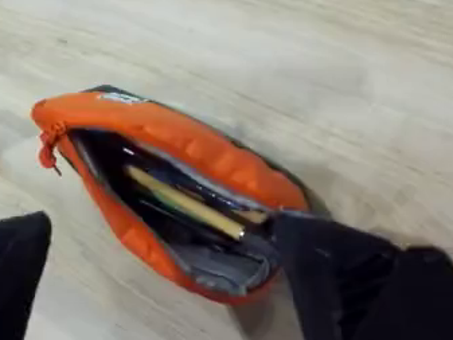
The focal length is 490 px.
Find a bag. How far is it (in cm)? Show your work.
Pixel: (187, 192)
Edge pixels: (124, 245), (196, 119)
Size in the image = sqrt((196 - 124)**2 + (245 - 119)**2) = 145 px
Real size ~ 9.7 cm
Distance from the camera = focal length * real size / size in the image = 490 * 9.7 / 145 = 32.8 cm
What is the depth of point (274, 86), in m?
0.38
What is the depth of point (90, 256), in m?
0.43
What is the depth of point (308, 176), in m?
0.36
